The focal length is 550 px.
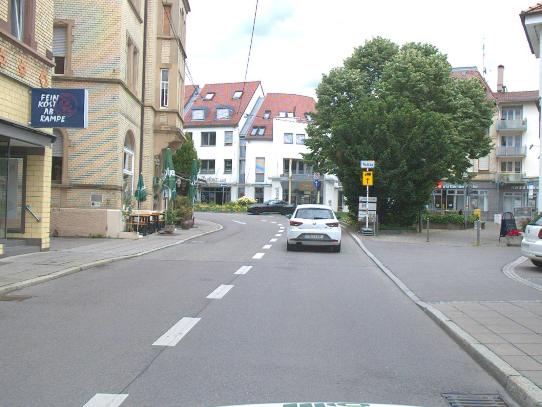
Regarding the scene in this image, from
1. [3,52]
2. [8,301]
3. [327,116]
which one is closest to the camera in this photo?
[8,301]

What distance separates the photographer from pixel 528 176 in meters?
23.4

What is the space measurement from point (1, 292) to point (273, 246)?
35.4 feet

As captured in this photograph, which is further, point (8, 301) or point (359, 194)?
point (359, 194)

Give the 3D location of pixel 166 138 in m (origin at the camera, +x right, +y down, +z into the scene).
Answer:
(-4.98, -2.96, 26.45)

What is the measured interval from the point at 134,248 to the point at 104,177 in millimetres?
4628

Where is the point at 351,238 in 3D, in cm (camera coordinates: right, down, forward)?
(346, 142, 2328)

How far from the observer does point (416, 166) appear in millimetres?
25224

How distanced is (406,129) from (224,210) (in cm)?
3191

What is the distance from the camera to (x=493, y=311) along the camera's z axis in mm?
7627

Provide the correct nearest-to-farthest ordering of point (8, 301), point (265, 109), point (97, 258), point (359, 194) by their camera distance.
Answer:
point (8, 301), point (97, 258), point (359, 194), point (265, 109)

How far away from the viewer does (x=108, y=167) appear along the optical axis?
814 inches

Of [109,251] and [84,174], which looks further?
[84,174]

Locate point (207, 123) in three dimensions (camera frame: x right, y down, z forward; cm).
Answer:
(-774, -935, 6759)

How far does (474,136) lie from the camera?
41.2 meters

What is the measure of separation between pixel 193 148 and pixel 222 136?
510cm

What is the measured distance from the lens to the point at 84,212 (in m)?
20.5

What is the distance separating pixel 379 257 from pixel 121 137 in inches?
439

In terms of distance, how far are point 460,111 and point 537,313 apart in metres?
34.0

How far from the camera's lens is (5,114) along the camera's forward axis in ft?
40.7

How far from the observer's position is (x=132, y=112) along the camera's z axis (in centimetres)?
2304

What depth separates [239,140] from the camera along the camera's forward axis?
6606 centimetres

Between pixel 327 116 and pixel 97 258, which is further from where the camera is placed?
pixel 327 116
